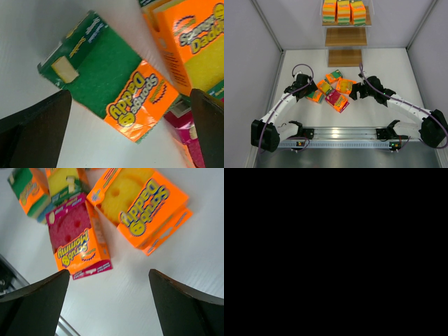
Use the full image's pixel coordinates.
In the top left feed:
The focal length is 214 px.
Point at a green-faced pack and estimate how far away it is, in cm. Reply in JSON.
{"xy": [110, 81], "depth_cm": 19.4}
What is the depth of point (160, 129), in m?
0.277
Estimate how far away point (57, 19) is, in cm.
21.3
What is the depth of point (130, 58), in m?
0.194
